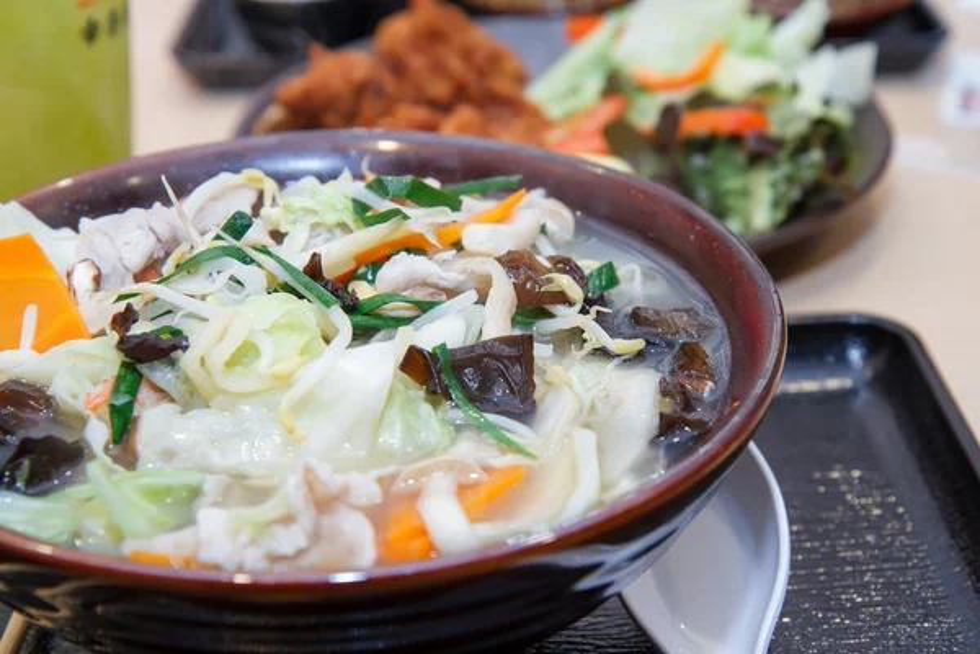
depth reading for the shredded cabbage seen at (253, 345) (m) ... 0.337
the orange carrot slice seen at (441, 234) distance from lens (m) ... 0.385
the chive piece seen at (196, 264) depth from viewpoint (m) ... 0.360
